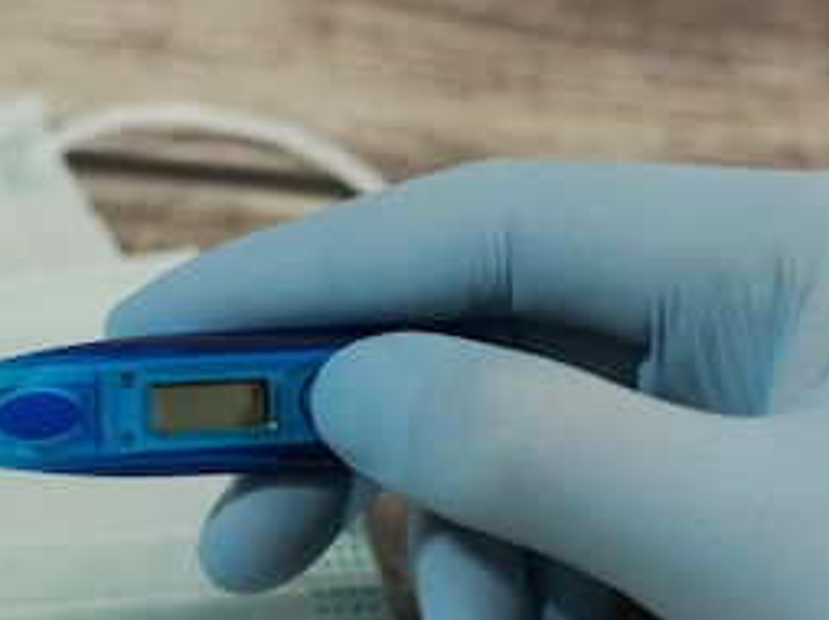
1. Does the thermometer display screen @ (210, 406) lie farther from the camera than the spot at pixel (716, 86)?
No
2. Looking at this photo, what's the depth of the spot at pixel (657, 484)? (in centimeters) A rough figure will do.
37
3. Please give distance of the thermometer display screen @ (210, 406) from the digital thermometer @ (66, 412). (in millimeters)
19
